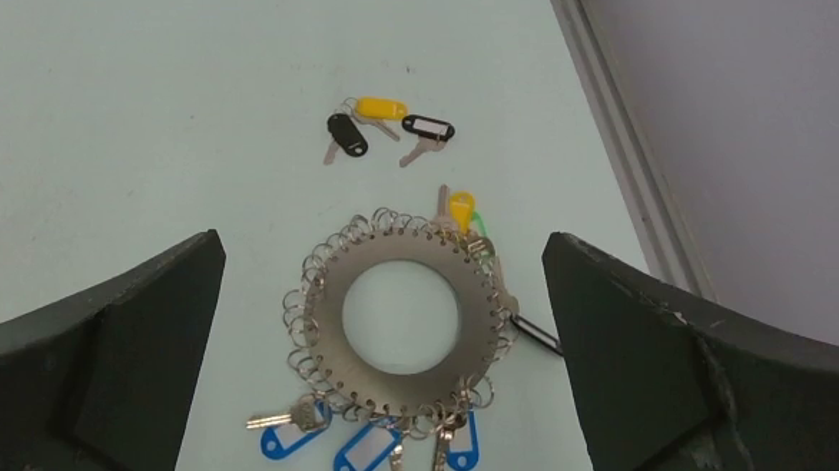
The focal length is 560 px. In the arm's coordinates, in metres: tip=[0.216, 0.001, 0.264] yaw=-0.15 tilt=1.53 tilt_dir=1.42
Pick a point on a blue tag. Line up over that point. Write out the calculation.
Blue tag: pixel (372, 444)
Where the gripper would land: (369, 447)
Gap right in the image ≈ 0.002 m
Gap up in the image ≈ 0.002 m
Image right, in the arm's axes = (cos(yaw), sin(yaw)) = (cos(-0.15), sin(-0.15)) = (0.989, -0.149)
Image up, in the arm's axes = (-sin(yaw), cos(yaw)) = (0.149, 0.989)
Move = gap right × image right + gap up × image up = 0.002 × (0.989, -0.149) + 0.002 × (0.149, 0.989) = (0.002, 0.002) m
New position = tip + move = (0.216, 0.001) + (0.002, 0.002) = (0.218, 0.003) m
Length of the move = √(0.002² + 0.002²) = 0.003 m
Lined up before moving (within 0.02 m)? 0.003 < 0.02, so yes
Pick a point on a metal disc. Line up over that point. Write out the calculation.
Metal disc: pixel (398, 394)
Where the gripper would land: (369, 447)
Gap right in the image ≈ 0.018 m
Gap up in the image ≈ 0.032 m
Image right, in the arm's axes = (cos(yaw), sin(yaw)) = (cos(-0.15), sin(-0.15)) = (0.989, -0.149)
Image up, in the arm's axes = (-sin(yaw), cos(yaw)) = (0.149, 0.989)
Move = gap right × image right + gap up × image up = 0.018 × (0.989, -0.149) + 0.032 × (0.149, 0.989) = (0.023, 0.029) m
New position = tip + move = (0.216, 0.001) + (0.023, 0.029) = (0.239, 0.030) m
Length of the move = √(0.023² + 0.029²) = 0.037 m
Lined up before moving (within 0.02 m)? 0.037 ≥ 0.02, so no
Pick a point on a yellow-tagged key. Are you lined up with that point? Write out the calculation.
Yellow-tagged key: pixel (372, 108)
Where the gripper would land: (369, 447)
Gap right in the image ≈ -0.003 m
Gap up in the image ≈ 0.290 m
Image right, in the arm's axes = (cos(yaw), sin(yaw)) = (cos(-0.15), sin(-0.15)) = (0.989, -0.149)
Image up, in the arm's axes = (-sin(yaw), cos(yaw)) = (0.149, 0.989)
Move = gap right × image right + gap up × image up = -0.003 × (0.989, -0.149) + 0.290 × (0.149, 0.989) = (0.040, 0.287) m
New position = tip + move = (0.216, 0.001) + (0.040, 0.287) = (0.256, 0.288) m
Length of the move = √(0.040² + 0.287²) = 0.290 m
Lined up (within 0.02 m)? 0.290 ≥ 0.02, so no
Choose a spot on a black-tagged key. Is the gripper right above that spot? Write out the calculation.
Black-tagged key: pixel (341, 125)
Where the gripper would land: (369, 447)
Gap right in the image ≈ -0.031 m
Gap up in the image ≈ 0.268 m
Image right, in the arm's axes = (cos(yaw), sin(yaw)) = (cos(-0.15), sin(-0.15)) = (0.989, -0.149)
Image up, in the arm's axes = (-sin(yaw), cos(yaw)) = (0.149, 0.989)
Move = gap right × image right + gap up × image up = -0.031 × (0.989, -0.149) + 0.268 × (0.149, 0.989) = (0.009, 0.270) m
New position = tip + move = (0.216, 0.001) + (0.009, 0.270) = (0.225, 0.271) m
Length of the move = √(0.009² + 0.270²) = 0.270 m
Lined up (within 0.02 m)? 0.270 ≥ 0.02, so no
